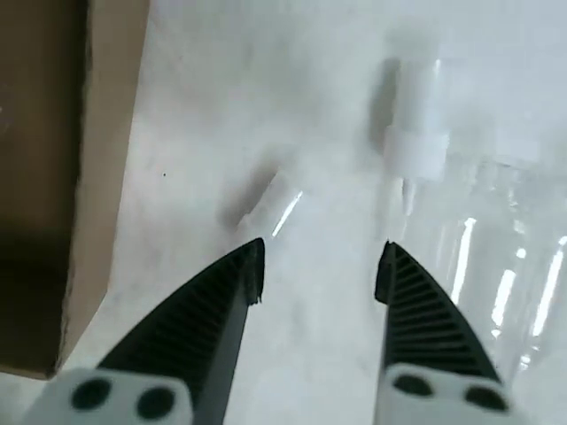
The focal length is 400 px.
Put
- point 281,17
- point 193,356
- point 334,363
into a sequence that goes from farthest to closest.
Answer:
point 334,363, point 281,17, point 193,356

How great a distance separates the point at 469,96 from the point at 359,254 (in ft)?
0.275

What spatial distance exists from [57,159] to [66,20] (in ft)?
0.178

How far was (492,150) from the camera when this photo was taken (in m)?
0.174

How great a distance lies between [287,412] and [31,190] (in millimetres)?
169

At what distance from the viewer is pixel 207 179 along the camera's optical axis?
17.4cm

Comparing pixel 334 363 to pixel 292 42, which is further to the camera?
pixel 334 363

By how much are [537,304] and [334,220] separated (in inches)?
4.43

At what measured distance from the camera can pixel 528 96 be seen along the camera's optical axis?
0.551 feet

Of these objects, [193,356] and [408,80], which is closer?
[193,356]

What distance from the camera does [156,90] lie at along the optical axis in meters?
0.159

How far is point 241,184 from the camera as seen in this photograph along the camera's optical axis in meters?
0.176

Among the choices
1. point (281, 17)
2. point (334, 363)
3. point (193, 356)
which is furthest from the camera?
point (334, 363)

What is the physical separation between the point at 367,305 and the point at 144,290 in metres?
0.110

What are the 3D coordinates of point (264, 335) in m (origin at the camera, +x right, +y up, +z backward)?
(-0.014, -0.063, -0.207)

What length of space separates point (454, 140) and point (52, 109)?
16.4 centimetres

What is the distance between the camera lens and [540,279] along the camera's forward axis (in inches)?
7.73

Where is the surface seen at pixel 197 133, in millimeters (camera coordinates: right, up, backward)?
(-39, 33, -166)

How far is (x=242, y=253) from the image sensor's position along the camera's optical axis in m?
0.130

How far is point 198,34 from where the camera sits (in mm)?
153

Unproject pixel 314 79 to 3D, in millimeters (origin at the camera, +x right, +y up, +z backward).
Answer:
(9, 54, -163)

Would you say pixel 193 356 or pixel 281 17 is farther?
pixel 281 17

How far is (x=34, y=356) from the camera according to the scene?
13.6 cm
